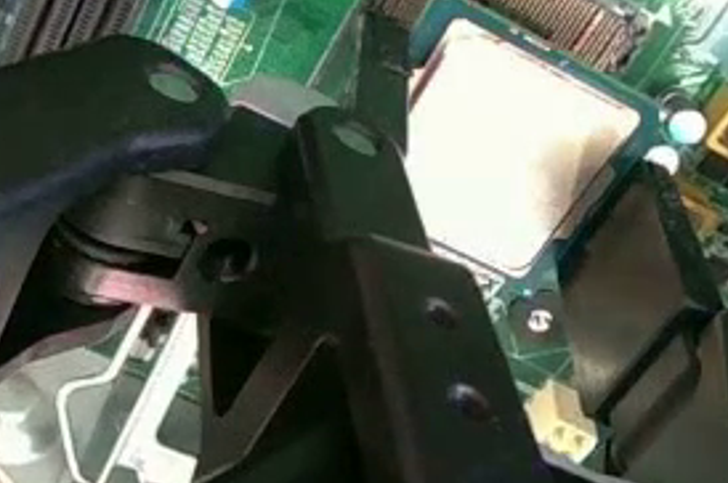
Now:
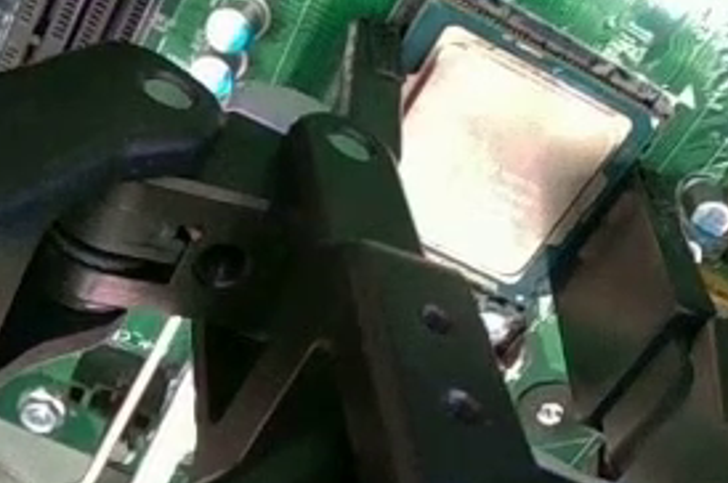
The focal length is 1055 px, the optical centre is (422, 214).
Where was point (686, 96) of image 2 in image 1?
[663, 15]
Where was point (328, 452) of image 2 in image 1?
on the gripper
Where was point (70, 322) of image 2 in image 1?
on the gripper
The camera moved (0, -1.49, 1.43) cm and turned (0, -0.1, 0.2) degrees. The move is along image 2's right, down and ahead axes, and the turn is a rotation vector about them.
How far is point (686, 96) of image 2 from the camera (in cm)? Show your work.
Same point in image 1: (663, 15)
Lens distortion: small
Corrected for the turn = (663, 15) rotated by (0, 0.1, -0.2) degrees = (664, 14)
Disparity in y = 14 − 96 = -82 px
Pixels from centre = 14 − 214 = -200 px
Depth = (focal length × move down − pixels from centre × move ahead) ÷ disparity = (1055 × (-1.49) − (-200) × 1.43) ÷ (-82) = (-1571.95 − (-286)) ÷ (-82) = -1285.95 ÷ (-82) = 15.7 cm
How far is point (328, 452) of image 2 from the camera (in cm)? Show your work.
Same point in image 1: it moves with the camera, so can't triangulate
Depth ≈ 7.9 cm
